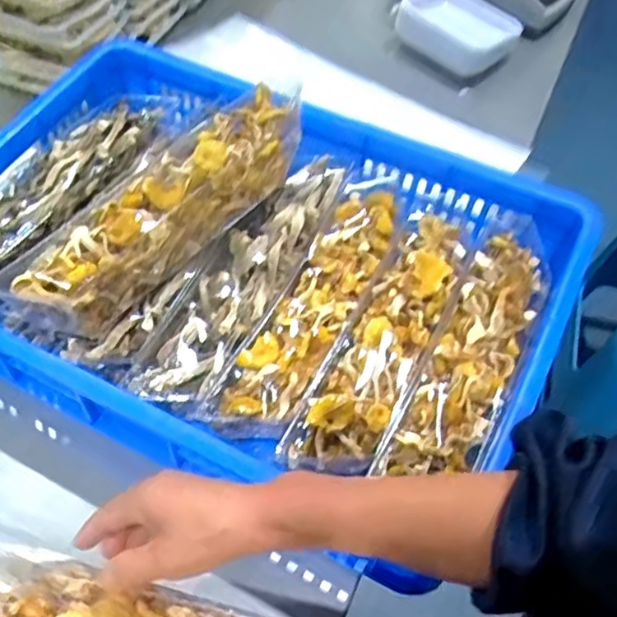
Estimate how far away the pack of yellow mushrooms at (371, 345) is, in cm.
60.1
